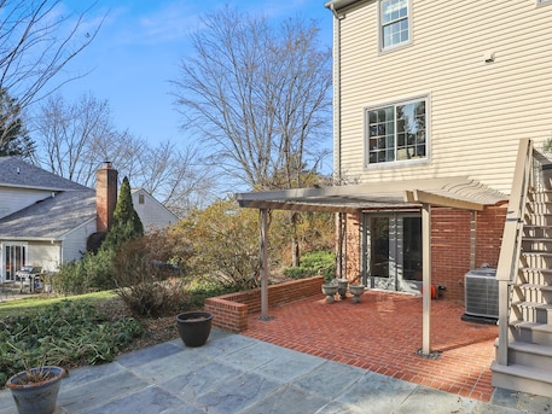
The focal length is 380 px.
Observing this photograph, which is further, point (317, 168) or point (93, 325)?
point (317, 168)

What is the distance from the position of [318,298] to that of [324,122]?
35.5 ft

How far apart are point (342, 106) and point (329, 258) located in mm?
6298

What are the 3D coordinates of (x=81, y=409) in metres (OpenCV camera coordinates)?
(-2.08, 2.18, 4.02)

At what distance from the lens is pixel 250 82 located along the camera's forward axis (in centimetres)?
1756

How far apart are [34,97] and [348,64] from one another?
8129 mm

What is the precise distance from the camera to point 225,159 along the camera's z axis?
18.4m

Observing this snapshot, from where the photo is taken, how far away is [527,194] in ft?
21.7

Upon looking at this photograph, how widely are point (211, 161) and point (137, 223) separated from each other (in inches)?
183

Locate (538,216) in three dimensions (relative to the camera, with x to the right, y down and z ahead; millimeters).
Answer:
(4529, 169, 6395)

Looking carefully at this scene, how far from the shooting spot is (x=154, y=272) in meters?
7.98

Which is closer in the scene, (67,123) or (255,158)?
(255,158)

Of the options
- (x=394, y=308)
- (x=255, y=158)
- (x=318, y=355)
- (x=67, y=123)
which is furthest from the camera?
(x=67, y=123)

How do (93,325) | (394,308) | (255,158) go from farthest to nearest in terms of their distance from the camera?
(255,158)
(394,308)
(93,325)

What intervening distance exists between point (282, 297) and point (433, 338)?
3635 millimetres

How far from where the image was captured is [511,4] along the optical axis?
27.3ft

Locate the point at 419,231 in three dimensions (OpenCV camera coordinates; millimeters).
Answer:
(3657, 618, 9466)

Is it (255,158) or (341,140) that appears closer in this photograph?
(341,140)

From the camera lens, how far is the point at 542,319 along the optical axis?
462cm

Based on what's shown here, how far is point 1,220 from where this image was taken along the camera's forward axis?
20.7 m

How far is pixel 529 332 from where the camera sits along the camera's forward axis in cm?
448

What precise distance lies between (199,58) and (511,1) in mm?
13403

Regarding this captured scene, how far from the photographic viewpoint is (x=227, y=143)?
18.1 m
